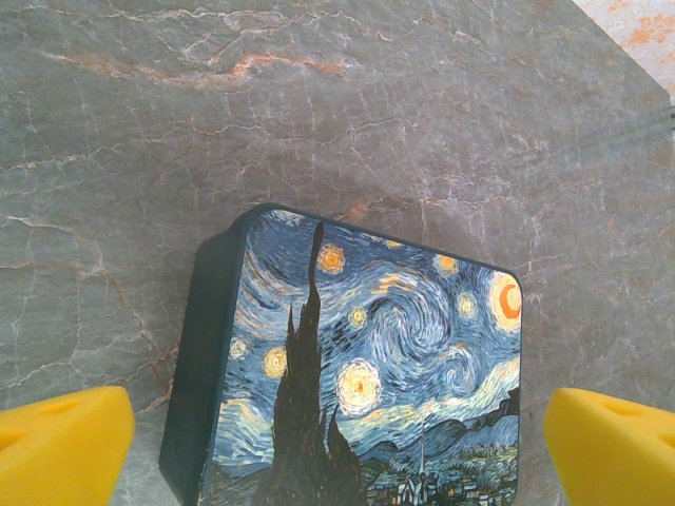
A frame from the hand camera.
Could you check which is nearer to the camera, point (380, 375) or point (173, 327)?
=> point (380, 375)
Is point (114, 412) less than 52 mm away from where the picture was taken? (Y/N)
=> N
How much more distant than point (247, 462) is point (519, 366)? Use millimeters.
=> approx. 87 mm
